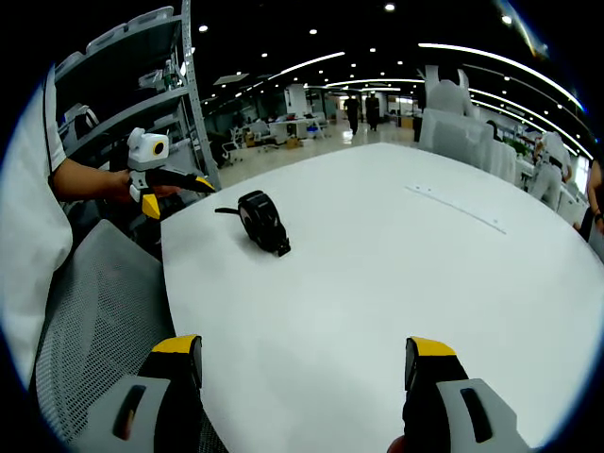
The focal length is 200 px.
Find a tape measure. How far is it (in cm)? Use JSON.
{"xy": [262, 220], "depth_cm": 30.6}
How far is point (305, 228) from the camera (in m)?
0.37
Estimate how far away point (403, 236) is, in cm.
29.1
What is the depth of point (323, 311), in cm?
21.2
